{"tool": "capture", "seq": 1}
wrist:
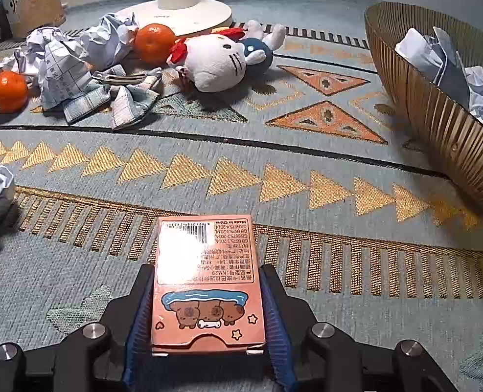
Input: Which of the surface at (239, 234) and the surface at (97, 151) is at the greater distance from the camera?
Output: surface at (97, 151)
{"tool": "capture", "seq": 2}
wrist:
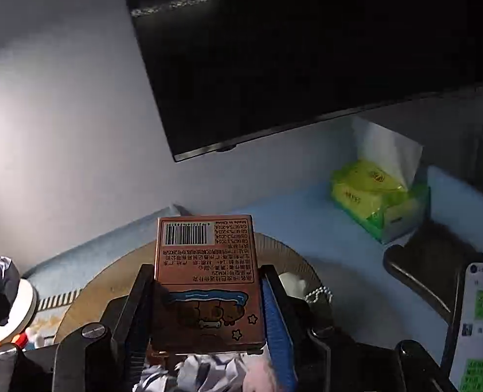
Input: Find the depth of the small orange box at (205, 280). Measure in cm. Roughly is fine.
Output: 11
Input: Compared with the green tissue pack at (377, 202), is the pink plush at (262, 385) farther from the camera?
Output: No.
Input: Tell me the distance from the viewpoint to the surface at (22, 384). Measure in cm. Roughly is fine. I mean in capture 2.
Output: 5
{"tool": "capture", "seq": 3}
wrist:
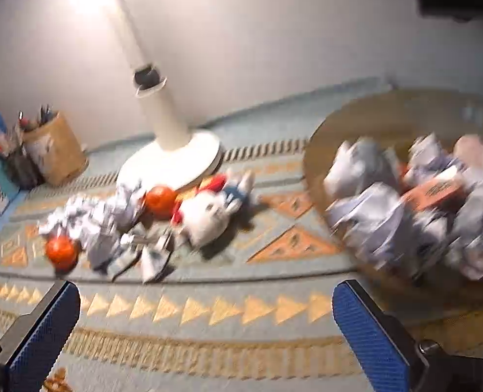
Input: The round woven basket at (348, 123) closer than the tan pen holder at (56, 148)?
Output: Yes.
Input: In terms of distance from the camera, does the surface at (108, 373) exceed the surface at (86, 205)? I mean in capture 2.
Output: No.
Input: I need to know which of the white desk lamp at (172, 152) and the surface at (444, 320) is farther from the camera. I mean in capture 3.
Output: white desk lamp at (172, 152)
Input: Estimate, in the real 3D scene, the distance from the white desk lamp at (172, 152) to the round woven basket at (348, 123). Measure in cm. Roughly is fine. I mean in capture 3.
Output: 26
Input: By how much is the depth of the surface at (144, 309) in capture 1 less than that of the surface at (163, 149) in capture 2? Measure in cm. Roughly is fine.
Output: 35
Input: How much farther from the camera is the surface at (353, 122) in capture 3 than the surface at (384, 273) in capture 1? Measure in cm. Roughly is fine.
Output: 17
